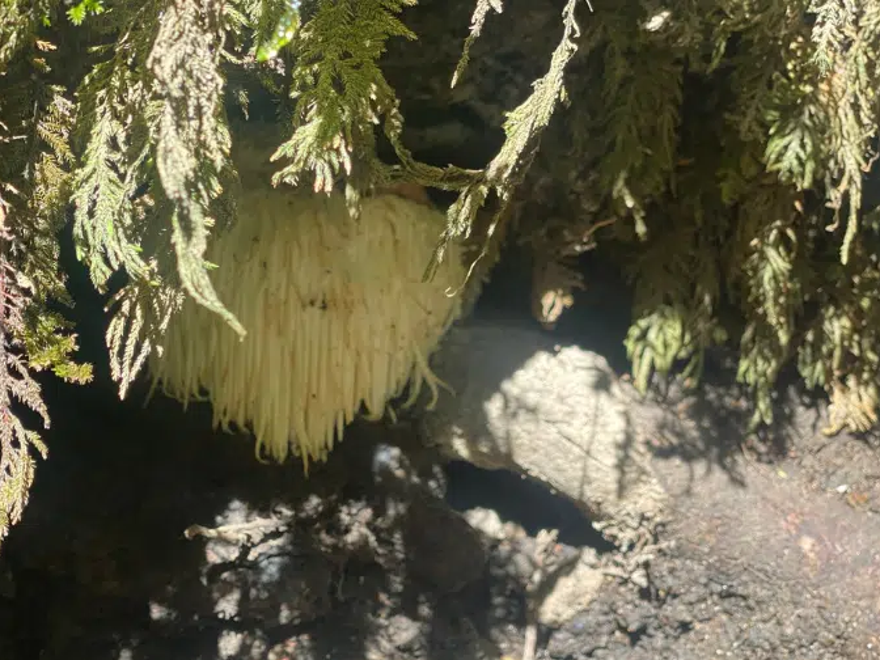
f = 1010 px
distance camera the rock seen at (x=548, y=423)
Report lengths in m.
0.399 m
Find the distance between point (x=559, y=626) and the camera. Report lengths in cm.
41.9 cm
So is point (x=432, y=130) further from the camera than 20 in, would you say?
no
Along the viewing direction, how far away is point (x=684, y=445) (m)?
0.392 m
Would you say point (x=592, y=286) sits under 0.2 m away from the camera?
no
